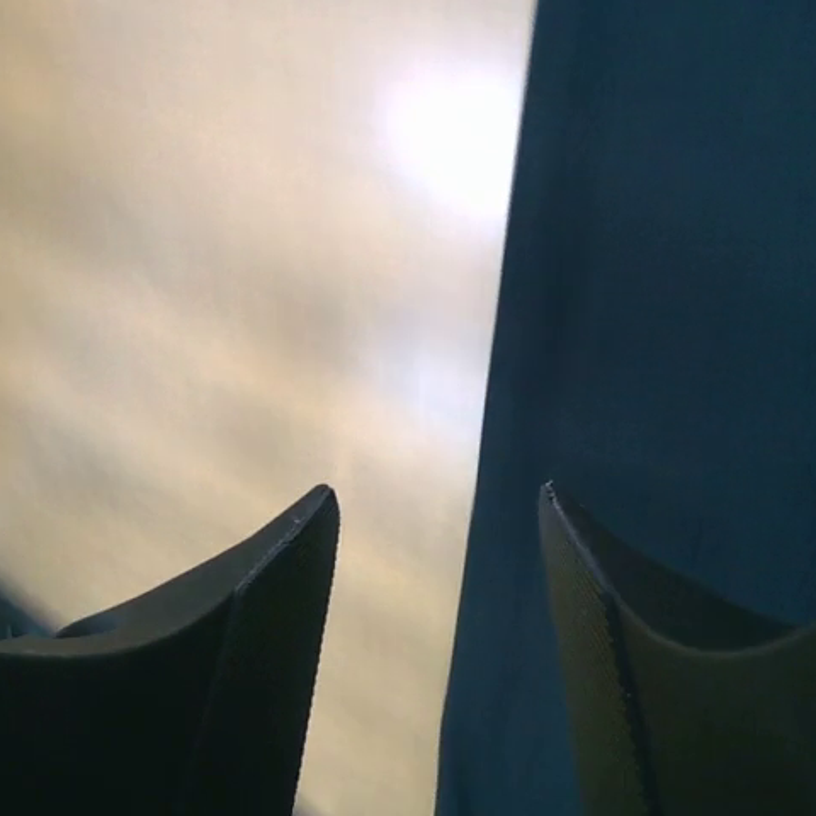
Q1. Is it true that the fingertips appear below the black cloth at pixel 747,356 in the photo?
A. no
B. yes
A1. B.

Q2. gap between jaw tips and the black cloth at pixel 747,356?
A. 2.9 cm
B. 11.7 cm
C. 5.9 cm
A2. B.

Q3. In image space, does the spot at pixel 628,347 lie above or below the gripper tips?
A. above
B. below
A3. A.

